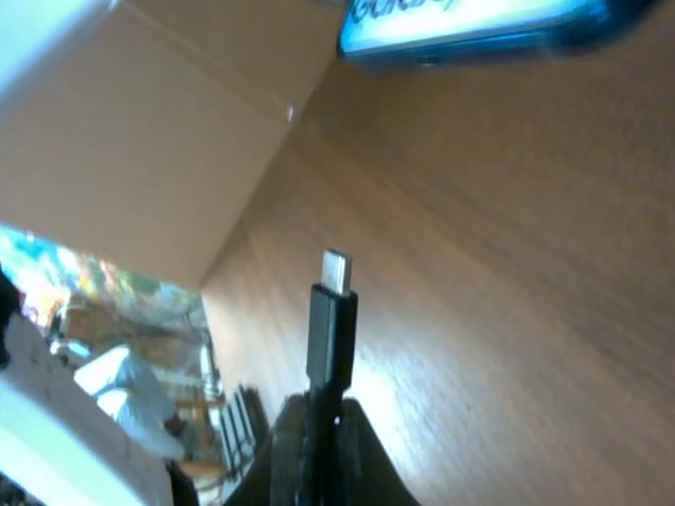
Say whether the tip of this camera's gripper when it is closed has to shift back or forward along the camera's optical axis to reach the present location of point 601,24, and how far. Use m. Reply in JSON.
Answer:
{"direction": "back", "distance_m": 0.035}

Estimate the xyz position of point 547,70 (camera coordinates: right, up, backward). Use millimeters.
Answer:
(189, 164, -409)

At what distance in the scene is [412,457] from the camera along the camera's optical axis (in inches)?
14.65

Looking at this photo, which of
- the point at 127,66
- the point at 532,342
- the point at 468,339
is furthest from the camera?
the point at 127,66

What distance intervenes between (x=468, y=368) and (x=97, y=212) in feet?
2.214

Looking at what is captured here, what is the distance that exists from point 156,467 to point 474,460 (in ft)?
0.841

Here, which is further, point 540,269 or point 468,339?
point 468,339

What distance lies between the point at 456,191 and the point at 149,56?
20.52 inches

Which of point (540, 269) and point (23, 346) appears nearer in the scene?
point (23, 346)

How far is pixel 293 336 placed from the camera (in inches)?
22.47

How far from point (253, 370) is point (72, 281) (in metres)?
2.269

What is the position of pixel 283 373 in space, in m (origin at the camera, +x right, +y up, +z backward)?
(-0.066, -0.147, -0.560)

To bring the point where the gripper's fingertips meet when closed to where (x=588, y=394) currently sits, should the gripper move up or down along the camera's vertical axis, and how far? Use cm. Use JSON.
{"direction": "down", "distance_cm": 5.5}

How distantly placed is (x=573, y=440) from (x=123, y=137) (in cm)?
72.5

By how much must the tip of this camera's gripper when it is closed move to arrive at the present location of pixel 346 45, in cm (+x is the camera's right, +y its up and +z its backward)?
(0.4, 8.4, -1.3)

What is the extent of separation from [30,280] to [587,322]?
2685mm

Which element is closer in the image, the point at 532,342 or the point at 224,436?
the point at 532,342

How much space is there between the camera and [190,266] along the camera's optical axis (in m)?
0.879

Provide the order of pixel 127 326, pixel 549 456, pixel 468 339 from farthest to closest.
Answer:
pixel 127 326, pixel 468 339, pixel 549 456

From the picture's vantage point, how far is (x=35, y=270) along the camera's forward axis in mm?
2353

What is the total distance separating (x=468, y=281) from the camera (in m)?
0.393

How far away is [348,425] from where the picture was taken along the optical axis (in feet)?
0.253

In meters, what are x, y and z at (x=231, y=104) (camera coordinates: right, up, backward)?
(-0.177, 0.248, -0.757)

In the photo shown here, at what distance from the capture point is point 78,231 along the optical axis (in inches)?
30.45

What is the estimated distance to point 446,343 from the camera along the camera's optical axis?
38.7 centimetres

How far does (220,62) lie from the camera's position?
2.360 feet

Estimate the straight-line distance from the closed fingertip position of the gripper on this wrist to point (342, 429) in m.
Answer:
0.020
